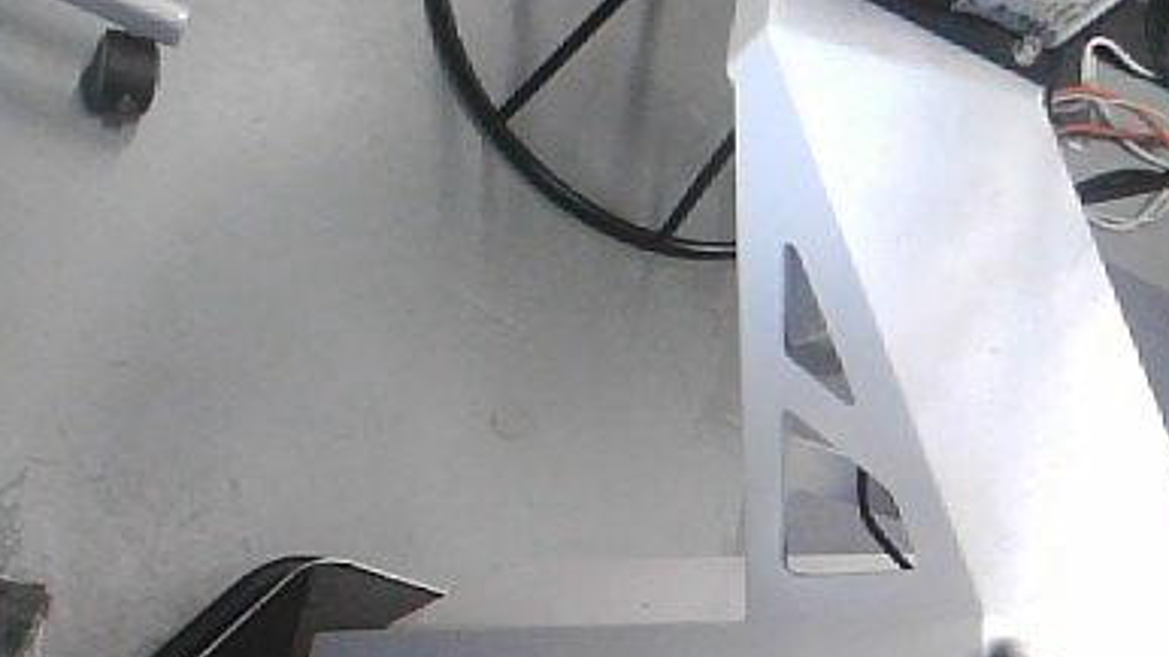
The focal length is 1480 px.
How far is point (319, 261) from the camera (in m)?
1.24
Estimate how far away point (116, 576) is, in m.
1.07
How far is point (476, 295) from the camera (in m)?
1.30
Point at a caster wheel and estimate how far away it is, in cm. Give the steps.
Pixel: (119, 74)
Opposite edges: (102, 115), (142, 36)
Size in pixels = √((142 − 102)² + (115 − 36)²) = 89 px
Actual size ≈ 7.0 cm
Depth = focal length × actual size / size in pixels = 1480 × 7.0 / 89 = 116.4 cm
